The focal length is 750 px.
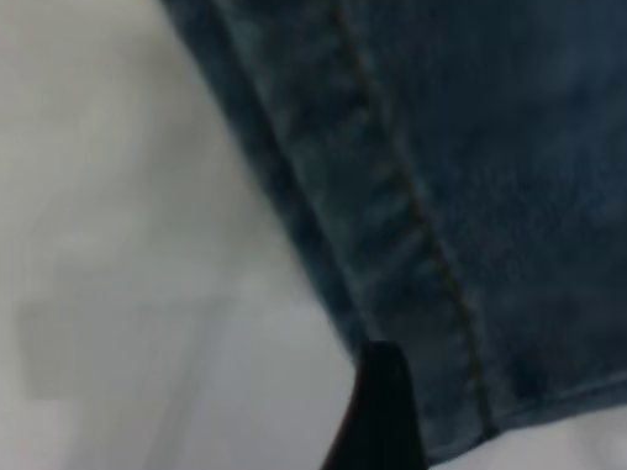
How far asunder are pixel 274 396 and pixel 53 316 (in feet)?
0.17

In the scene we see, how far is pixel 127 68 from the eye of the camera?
143mm

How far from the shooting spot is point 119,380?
165 millimetres

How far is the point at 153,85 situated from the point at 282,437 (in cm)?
8.5

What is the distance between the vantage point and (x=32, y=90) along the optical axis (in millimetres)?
142

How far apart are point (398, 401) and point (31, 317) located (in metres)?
0.09

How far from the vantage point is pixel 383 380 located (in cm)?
11.0

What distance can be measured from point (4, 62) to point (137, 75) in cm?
2.4

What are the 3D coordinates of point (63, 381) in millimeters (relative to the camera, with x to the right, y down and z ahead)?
(-54, 32, 163)

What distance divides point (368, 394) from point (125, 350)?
0.07 metres

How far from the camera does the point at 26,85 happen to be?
14.1 centimetres

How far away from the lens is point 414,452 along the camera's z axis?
0.09 m

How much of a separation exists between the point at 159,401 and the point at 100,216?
0.146 feet

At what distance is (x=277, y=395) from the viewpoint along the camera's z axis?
0.17 metres

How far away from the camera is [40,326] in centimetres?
15.8

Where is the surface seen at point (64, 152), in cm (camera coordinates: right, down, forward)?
(-4.8, -1.6, 14.6)

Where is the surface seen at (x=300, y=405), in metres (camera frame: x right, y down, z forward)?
(-0.003, 0.039, 0.174)

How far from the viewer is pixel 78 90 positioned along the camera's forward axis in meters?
0.14
